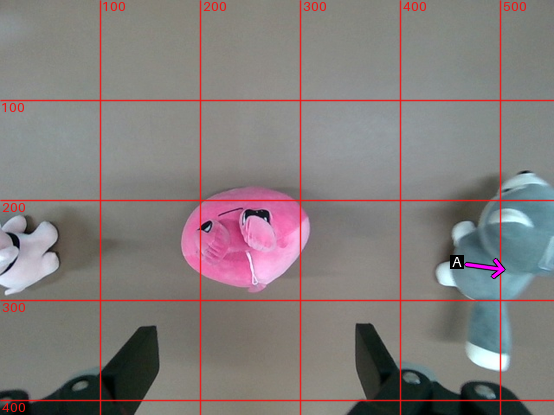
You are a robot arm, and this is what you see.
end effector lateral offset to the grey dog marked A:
31 cm right
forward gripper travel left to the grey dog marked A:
28 cm
